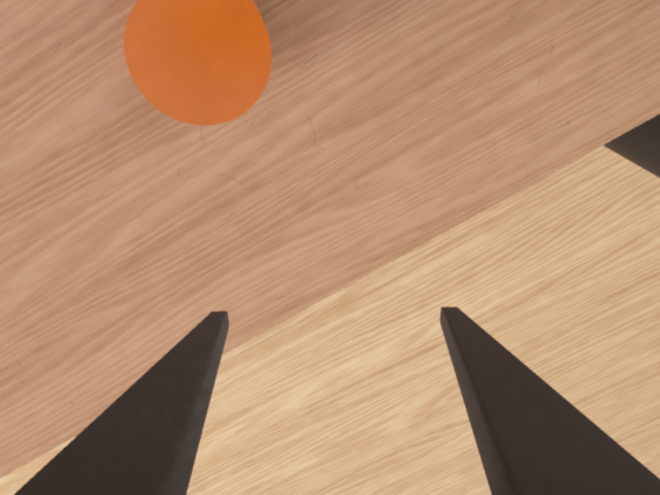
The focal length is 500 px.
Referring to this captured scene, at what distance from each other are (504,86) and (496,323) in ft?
3.413

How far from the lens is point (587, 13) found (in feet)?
0.769

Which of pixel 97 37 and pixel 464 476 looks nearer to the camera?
pixel 97 37

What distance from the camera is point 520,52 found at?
0.783 feet

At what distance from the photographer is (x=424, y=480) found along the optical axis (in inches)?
59.21

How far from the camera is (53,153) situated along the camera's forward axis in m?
0.226

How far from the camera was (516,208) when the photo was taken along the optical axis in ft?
3.399

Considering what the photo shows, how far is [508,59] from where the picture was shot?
240 mm

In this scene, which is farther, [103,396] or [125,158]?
[103,396]

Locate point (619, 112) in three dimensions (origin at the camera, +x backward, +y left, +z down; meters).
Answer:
(-0.265, -0.152, -0.071)

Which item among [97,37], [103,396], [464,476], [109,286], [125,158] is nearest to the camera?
[97,37]

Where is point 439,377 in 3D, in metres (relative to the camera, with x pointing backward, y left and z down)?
(-1.273, -0.278, 0.330)

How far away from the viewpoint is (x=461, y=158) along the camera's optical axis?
263 mm

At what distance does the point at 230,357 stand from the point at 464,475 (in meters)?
0.878

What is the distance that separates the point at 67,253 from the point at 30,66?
91 mm

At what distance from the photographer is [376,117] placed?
243 mm

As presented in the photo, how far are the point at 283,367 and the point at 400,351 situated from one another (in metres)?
0.280
